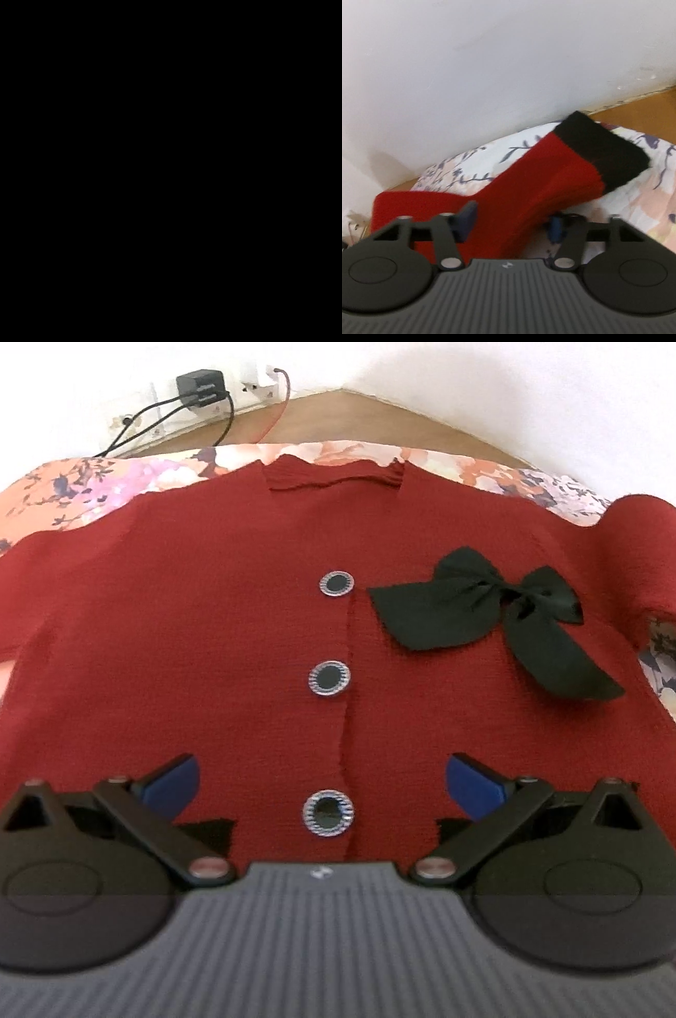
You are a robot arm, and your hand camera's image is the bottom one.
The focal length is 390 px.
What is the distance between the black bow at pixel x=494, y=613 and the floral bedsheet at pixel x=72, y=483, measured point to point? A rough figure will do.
Roughly 43 centimeters

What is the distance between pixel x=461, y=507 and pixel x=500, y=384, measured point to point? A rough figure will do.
Roughly 27 centimeters

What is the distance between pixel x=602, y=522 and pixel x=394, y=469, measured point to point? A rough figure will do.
Roughly 21 centimeters

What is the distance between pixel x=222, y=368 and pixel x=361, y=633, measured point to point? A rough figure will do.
Roughly 47 centimeters

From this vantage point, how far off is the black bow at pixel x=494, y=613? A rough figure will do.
Roughly 24 centimeters

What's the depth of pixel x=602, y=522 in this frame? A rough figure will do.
Roughly 27 centimeters

